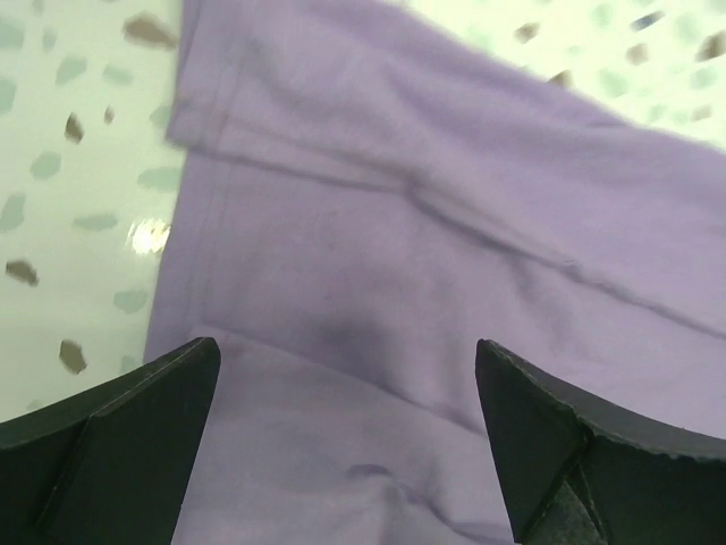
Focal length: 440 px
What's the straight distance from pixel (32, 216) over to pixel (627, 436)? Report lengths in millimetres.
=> ~209 millimetres
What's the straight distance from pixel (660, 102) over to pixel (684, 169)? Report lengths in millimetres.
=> ~39 millimetres
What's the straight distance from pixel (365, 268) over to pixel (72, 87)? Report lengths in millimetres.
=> ~141 millimetres
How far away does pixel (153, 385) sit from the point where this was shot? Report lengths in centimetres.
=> It's 10.2 centimetres away.
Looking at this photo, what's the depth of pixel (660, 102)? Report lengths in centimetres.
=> Estimated at 23.9 centimetres.
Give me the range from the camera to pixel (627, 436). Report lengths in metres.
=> Its depth is about 0.071 metres.
